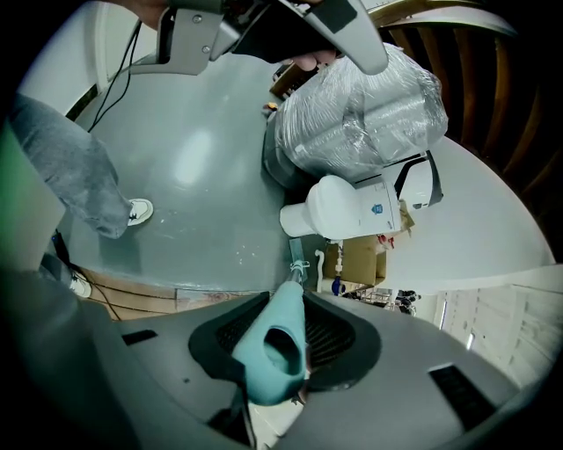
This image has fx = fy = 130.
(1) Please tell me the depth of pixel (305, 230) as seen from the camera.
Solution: about 104.8 cm
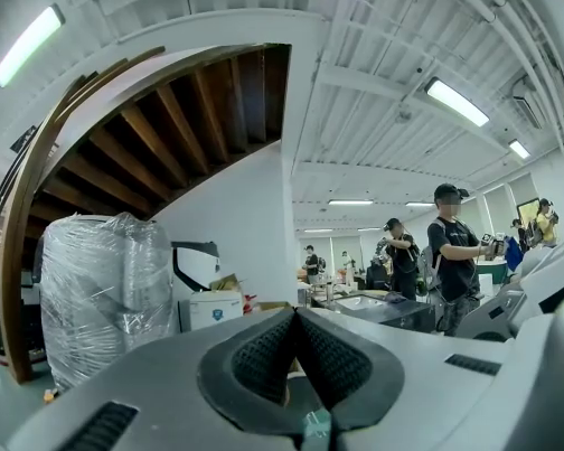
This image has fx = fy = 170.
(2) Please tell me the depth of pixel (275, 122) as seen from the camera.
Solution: about 239.5 cm
